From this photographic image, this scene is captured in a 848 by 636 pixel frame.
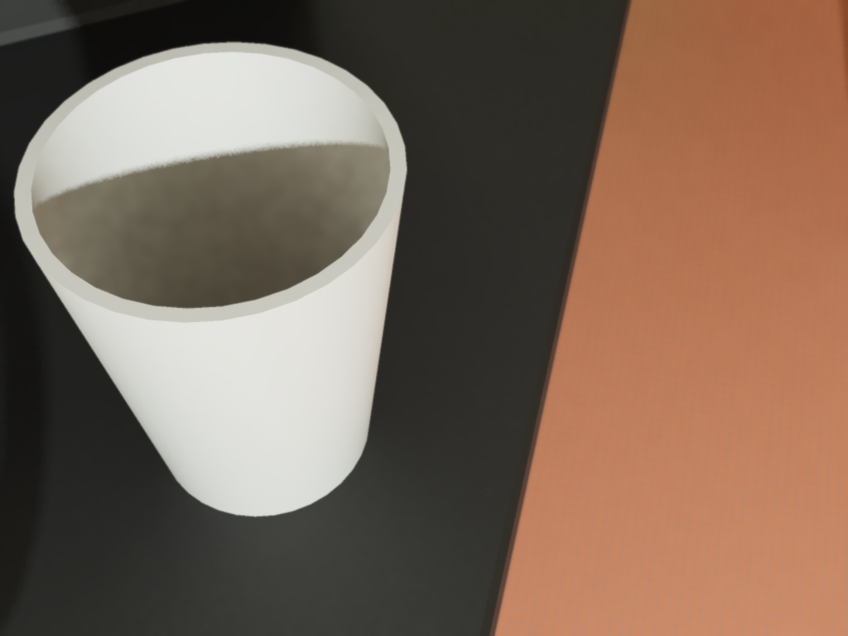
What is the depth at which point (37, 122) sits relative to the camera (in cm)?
35.5

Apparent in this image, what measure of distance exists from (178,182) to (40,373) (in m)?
0.073

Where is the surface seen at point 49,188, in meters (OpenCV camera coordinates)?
(-0.071, -0.025, 0.225)

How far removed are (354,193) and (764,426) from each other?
89.0 centimetres

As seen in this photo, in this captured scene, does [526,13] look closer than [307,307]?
No

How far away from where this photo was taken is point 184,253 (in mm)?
271

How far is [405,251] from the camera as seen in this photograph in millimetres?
322

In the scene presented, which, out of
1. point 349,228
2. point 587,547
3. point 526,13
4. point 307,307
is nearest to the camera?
point 307,307

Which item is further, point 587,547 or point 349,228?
point 587,547

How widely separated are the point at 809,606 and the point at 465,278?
0.755 metres

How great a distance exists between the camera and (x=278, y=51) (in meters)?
0.239

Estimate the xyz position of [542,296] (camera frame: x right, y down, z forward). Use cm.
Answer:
(3.1, -0.6, 31.3)

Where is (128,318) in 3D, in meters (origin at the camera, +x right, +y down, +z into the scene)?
(-0.050, 0.000, 0.199)

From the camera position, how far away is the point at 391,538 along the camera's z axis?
10.61 inches

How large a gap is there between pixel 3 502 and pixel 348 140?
0.120 m

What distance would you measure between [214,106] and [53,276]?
0.202 feet

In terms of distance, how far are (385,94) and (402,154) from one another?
0.145 m

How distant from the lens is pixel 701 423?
42.16 inches

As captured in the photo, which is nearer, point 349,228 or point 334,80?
point 334,80

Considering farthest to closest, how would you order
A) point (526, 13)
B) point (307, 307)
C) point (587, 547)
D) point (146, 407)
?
point (587, 547) → point (526, 13) → point (146, 407) → point (307, 307)

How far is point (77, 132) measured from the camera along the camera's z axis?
232 mm

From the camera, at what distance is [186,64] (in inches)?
9.44

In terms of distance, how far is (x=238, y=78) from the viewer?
244mm
